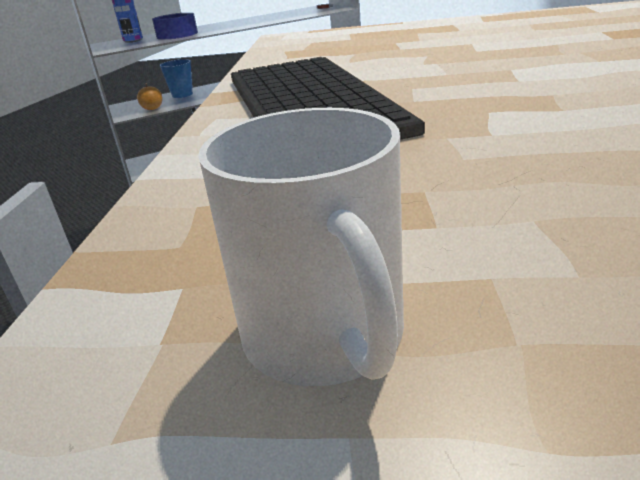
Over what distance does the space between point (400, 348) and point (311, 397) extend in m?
0.048

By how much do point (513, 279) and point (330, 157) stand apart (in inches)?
4.56

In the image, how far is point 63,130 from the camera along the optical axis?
10.205ft

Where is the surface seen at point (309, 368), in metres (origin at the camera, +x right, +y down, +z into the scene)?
(-0.004, 0.054, 0.221)

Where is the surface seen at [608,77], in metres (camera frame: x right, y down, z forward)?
(0.302, -0.170, 0.554)

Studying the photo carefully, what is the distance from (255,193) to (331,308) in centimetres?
5.5

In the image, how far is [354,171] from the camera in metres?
0.181

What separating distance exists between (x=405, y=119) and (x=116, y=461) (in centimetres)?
35.5

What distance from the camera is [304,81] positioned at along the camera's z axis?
59.5cm

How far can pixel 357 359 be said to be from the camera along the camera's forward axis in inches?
7.83

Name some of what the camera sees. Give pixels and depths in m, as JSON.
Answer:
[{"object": "mug", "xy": [300, 247], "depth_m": 0.190}]

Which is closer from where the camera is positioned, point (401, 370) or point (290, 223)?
point (290, 223)

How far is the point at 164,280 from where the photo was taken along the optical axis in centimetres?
30.8

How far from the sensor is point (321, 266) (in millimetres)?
195

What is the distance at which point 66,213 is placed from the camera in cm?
212.7

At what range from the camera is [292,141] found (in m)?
0.249

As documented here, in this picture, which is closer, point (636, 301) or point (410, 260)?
point (636, 301)

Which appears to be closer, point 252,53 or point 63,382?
point 63,382
